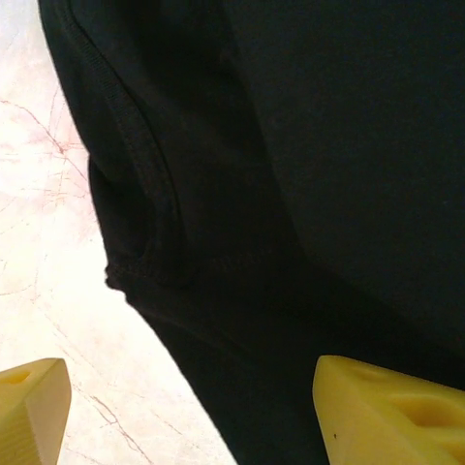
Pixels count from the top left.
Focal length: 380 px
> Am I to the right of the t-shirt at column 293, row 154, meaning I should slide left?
no
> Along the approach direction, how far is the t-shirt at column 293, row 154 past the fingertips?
Moving straight along its axis, the tool tip reaches the level of the t-shirt at column 293, row 154 after 1.5 cm.
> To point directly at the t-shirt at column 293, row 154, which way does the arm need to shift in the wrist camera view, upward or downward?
Aiming the end effector at the t-shirt at column 293, row 154 requires, in the camera image, a move up.
